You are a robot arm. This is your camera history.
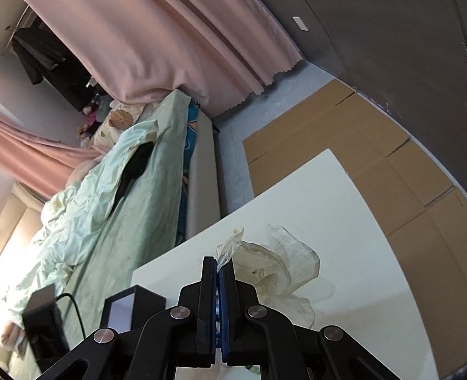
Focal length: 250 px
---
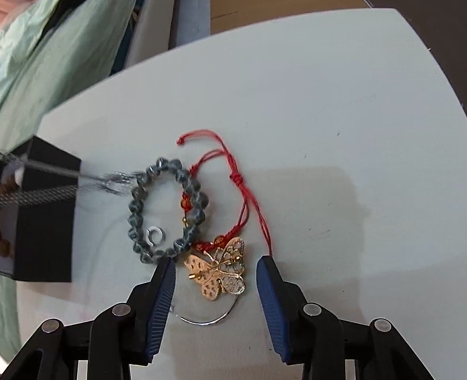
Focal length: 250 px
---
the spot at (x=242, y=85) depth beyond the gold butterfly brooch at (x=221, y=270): 3.3 cm.
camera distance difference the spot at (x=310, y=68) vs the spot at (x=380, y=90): 2.1 cm.
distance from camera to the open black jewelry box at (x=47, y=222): 15.3 cm.
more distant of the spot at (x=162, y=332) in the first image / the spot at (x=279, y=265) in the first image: The spot at (x=279, y=265) in the first image.
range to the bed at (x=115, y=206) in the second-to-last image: 82.5 cm.
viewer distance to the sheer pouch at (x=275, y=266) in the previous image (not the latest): 14.5 cm.
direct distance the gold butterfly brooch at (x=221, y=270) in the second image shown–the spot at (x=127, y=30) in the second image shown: 69.4 cm.
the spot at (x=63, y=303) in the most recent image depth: 16.1 cm.
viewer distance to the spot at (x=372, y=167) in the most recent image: 12.3 cm.
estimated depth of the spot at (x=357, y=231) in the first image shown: 22.2 cm.
